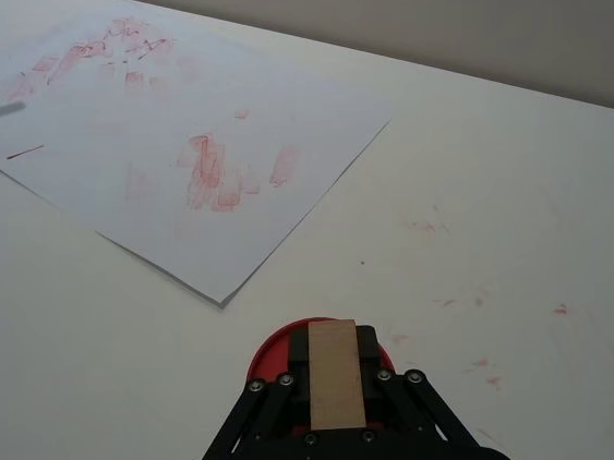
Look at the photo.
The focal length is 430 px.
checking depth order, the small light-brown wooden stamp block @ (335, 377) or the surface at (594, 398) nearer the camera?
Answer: The small light-brown wooden stamp block @ (335, 377), I think.
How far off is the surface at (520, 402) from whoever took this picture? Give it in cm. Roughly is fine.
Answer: Estimated at 19 centimeters.
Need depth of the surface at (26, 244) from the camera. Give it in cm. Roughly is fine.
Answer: Roughly 23 centimeters from the viewpoint.
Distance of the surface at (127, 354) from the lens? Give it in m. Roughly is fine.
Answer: Roughly 0.19 meters.
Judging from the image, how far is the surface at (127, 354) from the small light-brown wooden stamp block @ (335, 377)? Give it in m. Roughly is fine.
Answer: My estimate is 0.10 meters.
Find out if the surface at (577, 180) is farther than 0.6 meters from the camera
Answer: No.
